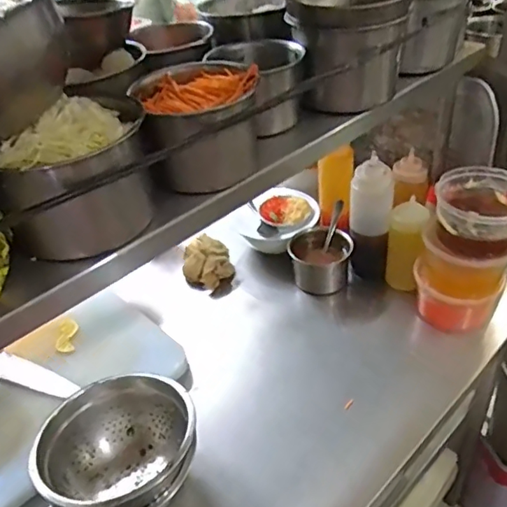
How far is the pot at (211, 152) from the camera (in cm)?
53.6
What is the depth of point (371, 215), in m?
0.93
